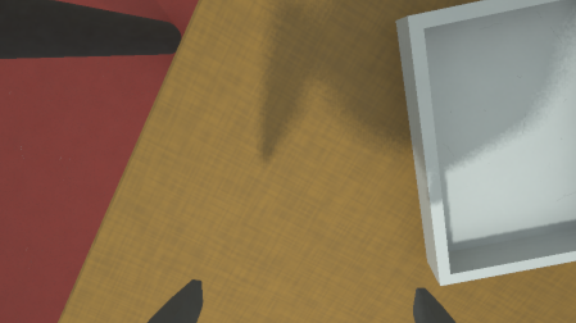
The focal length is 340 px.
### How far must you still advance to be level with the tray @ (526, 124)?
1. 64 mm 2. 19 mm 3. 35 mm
1. 64 mm

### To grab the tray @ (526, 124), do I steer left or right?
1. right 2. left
1. right

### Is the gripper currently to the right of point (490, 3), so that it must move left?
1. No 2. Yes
1. No

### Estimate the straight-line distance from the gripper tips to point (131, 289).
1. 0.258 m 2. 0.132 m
2. 0.132 m

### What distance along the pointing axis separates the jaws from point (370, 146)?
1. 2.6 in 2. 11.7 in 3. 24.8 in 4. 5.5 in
1. 2.6 in

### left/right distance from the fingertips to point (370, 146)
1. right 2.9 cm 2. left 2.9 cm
1. right 2.9 cm

